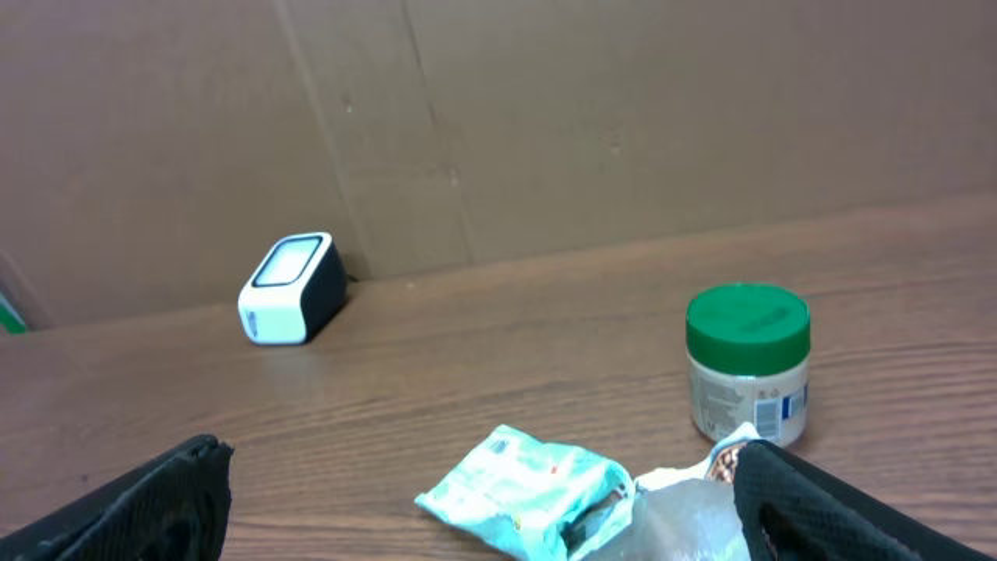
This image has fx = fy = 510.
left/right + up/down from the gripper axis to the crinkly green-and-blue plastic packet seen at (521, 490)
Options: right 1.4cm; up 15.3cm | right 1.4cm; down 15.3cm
right 1.4cm; down 15.3cm
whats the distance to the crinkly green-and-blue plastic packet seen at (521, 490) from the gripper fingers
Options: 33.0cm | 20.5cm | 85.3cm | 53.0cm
20.5cm
